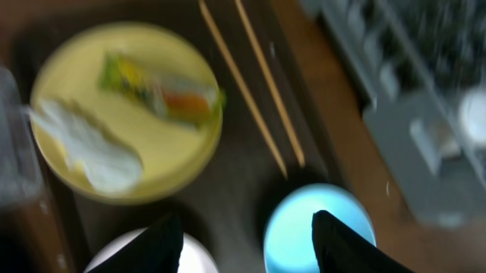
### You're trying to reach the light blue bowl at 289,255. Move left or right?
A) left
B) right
B

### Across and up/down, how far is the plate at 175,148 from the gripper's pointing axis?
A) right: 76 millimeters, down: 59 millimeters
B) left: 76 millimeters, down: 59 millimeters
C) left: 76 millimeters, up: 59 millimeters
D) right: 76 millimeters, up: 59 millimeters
B

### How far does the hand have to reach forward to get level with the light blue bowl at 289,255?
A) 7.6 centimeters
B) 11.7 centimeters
B

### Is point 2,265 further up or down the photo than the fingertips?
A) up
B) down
B

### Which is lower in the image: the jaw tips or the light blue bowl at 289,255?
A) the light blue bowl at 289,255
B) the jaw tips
A

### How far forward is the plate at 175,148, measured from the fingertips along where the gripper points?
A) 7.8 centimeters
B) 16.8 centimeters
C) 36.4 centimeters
B

